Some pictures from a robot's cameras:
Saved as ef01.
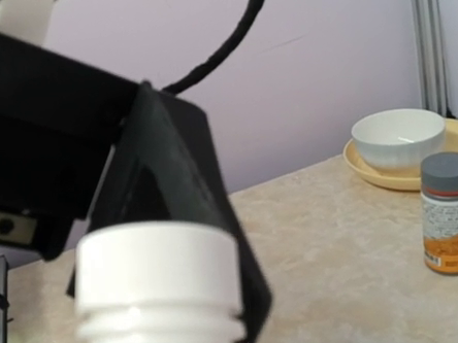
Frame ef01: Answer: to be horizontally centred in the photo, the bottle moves right.
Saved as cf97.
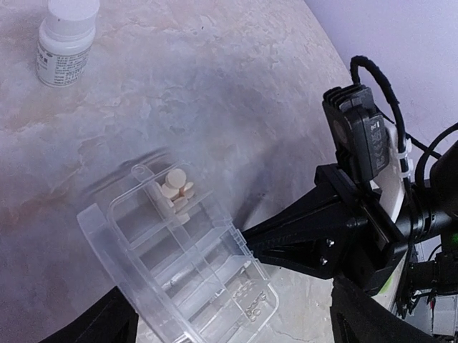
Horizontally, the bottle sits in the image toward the left.
